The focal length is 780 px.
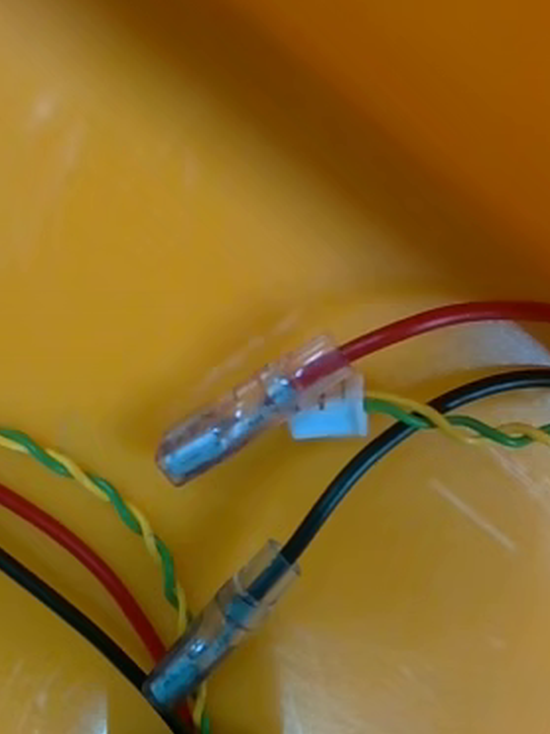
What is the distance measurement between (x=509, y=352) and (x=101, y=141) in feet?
0.160

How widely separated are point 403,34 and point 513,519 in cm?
5.5

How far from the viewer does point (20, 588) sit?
3.40 inches

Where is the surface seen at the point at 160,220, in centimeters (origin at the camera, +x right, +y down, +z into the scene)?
(-1.2, -1.5, 7.9)

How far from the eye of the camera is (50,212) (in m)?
0.077

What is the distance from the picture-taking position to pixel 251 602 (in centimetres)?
8.3

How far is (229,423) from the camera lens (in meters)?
0.078

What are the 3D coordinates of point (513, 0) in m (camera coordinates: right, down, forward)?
(0.023, -0.035, 0.079)

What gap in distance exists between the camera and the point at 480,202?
0.083 m

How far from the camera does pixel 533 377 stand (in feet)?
0.288

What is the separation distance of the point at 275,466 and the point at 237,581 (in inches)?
0.52

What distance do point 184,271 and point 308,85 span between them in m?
0.022

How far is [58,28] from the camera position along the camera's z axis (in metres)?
0.073

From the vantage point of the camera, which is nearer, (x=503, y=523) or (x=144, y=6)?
(x=144, y=6)

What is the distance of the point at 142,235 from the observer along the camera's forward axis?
0.258ft

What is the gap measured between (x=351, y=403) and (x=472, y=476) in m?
0.020

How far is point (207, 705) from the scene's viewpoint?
94 millimetres

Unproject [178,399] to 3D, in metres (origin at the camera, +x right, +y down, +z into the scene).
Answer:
(-0.010, 0.004, 0.084)

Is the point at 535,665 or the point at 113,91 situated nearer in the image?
the point at 113,91
